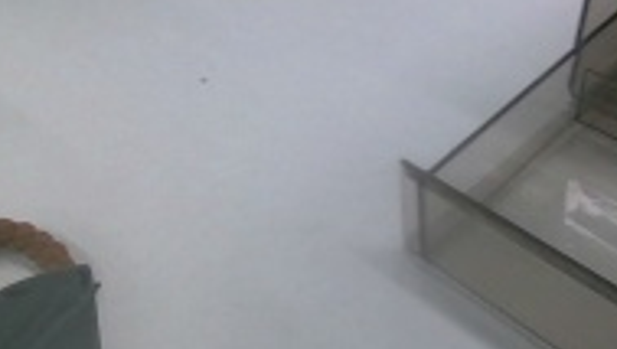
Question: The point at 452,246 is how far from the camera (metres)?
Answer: 0.157 m.

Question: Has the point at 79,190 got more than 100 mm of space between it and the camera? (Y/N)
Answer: Y.

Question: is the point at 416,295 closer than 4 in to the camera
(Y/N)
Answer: N.

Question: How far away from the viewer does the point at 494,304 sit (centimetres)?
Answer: 15.9 cm.

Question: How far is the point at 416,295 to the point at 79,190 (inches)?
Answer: 4.0 in.

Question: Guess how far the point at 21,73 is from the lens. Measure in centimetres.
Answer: 25.1 cm.

